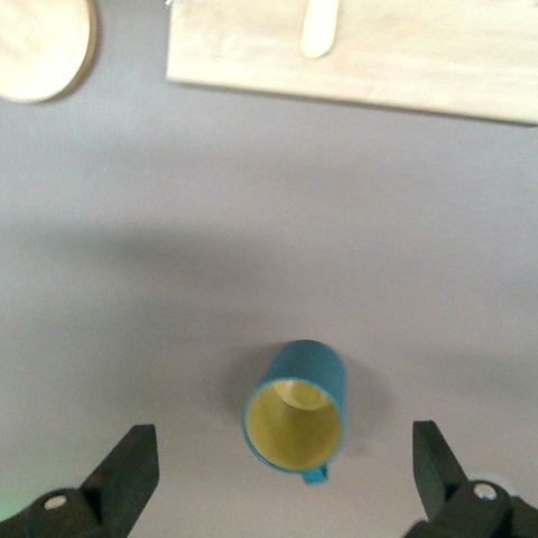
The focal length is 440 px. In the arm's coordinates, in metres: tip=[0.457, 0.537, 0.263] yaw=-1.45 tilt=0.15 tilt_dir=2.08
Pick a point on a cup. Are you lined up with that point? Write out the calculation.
Cup: pixel (295, 408)
Where the gripper would land: (340, 287)
Error right in the picture ≈ -0.042 m
Error up in the picture ≈ -0.116 m
Picture right, in the arm's axes = (cos(yaw), sin(yaw)) = (cos(-1.45), sin(-1.45)) = (0.121, -0.993)
Picture up, in the arm's axes = (-sin(yaw), cos(yaw)) = (0.993, 0.121)
Move = error right × picture right + error up × picture up = -0.042 × (0.121, -0.993) + (-0.116) × (0.993, 0.121) = (-0.120, 0.028) m
Goal = tip + move = (0.457, 0.537) + (-0.120, 0.028) = (0.337, 0.565) m
Distance to move = √((-0.120)² + 0.028²) = 0.123 m
Lined up (within 0.02 m)? 0.123 ≥ 0.02, so no
